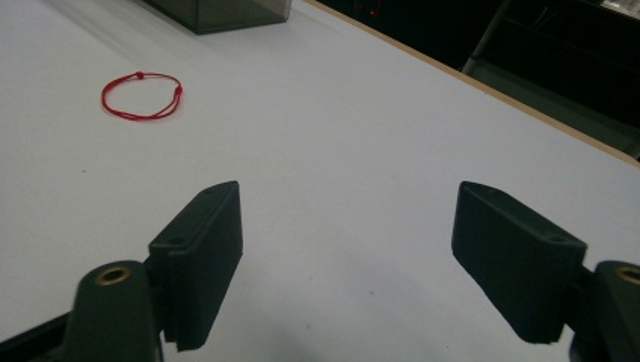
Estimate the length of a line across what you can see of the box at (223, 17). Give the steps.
Physical size ≈ 13.1 cm
Opposite edges: (171, 17), (287, 17)
Size in the image = 287 − 171 = 116 px
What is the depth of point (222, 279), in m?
0.080
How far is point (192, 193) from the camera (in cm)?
17.0
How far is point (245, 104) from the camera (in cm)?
24.5
